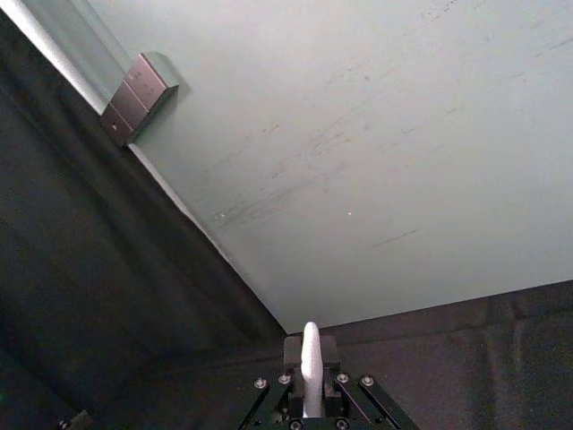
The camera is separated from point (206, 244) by 0.97 meters.
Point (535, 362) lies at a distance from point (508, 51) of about 0.43 meters.
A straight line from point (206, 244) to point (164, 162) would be 0.24 meters long.
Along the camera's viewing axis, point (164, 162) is 0.93 meters out.
